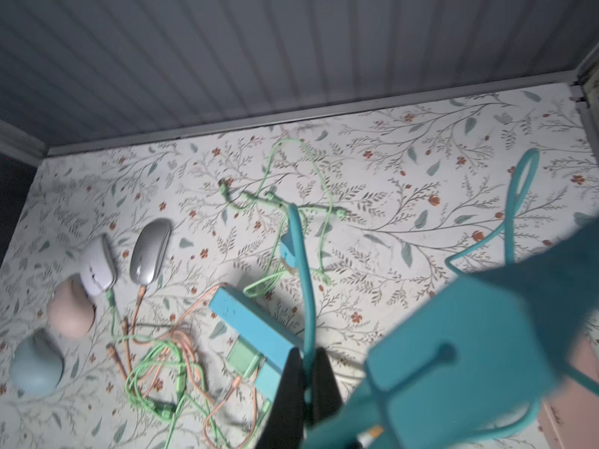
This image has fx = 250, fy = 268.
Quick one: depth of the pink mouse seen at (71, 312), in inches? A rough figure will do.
17 inches.

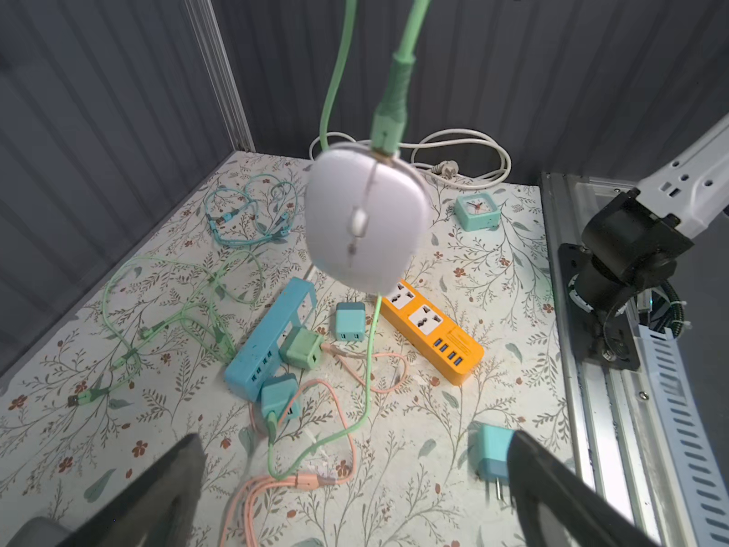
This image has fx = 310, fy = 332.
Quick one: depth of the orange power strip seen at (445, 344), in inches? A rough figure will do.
15 inches.

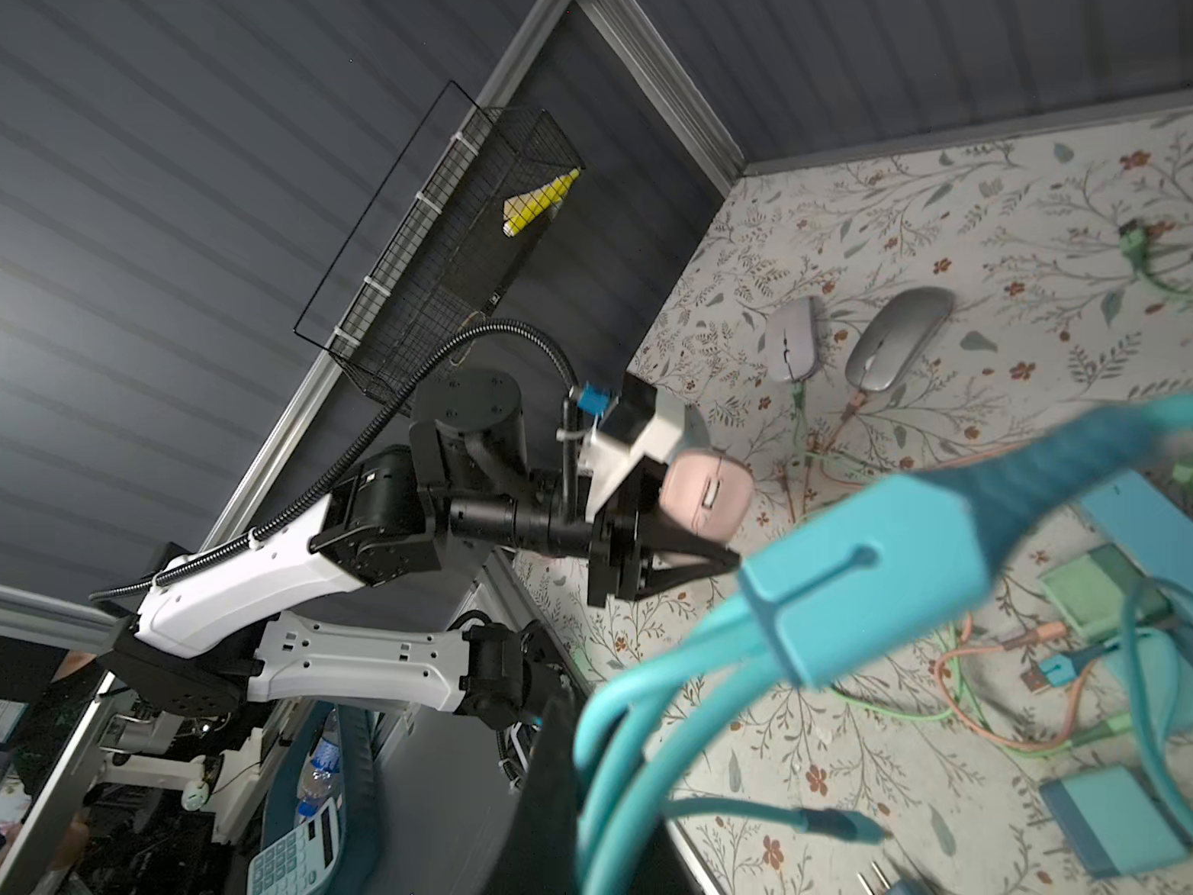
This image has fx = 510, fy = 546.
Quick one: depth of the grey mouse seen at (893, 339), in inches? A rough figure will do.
19 inches.

